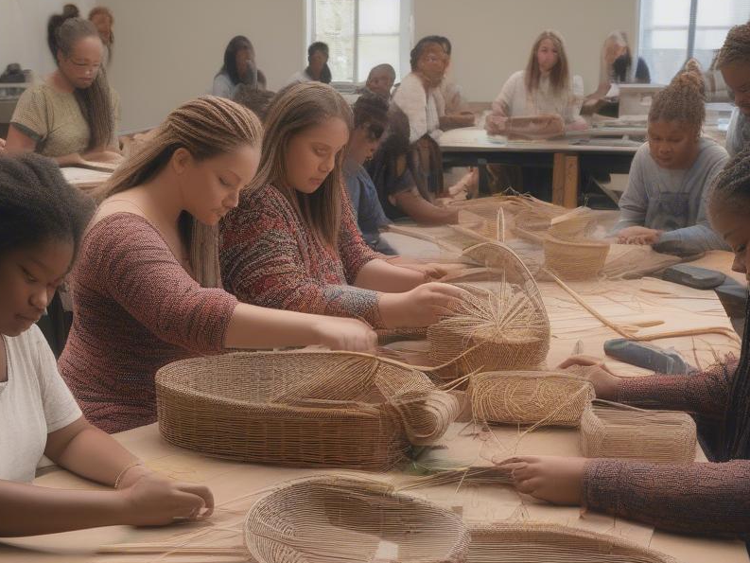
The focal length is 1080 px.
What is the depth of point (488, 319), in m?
2.221
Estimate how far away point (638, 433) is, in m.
1.688
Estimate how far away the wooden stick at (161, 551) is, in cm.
135.5
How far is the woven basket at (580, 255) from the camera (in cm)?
326.4
